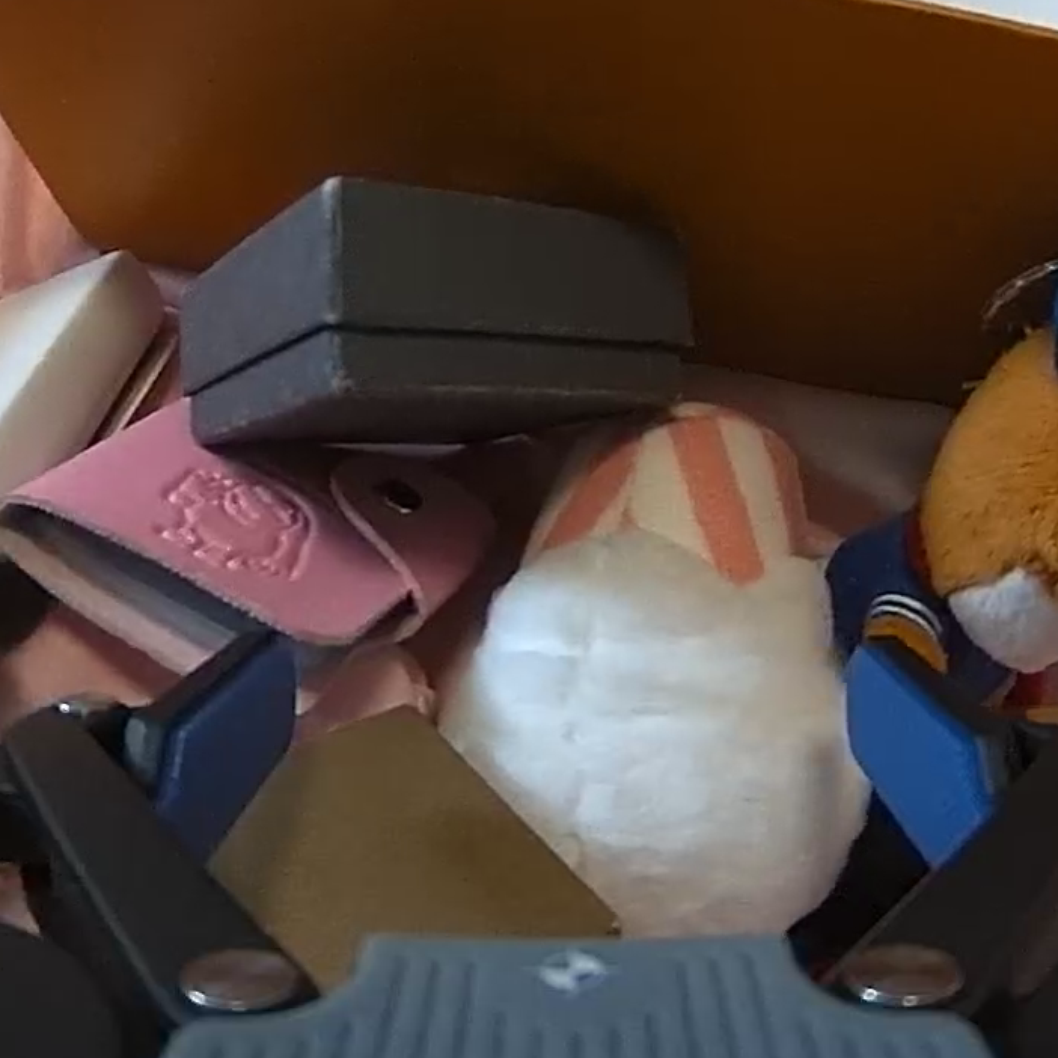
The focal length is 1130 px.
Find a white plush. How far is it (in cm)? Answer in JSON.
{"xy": [656, 712], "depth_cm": 18.0}
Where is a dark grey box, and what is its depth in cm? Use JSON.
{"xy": [380, 311], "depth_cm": 17.2}
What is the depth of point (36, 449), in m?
0.231
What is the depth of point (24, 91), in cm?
23.5
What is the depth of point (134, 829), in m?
0.071
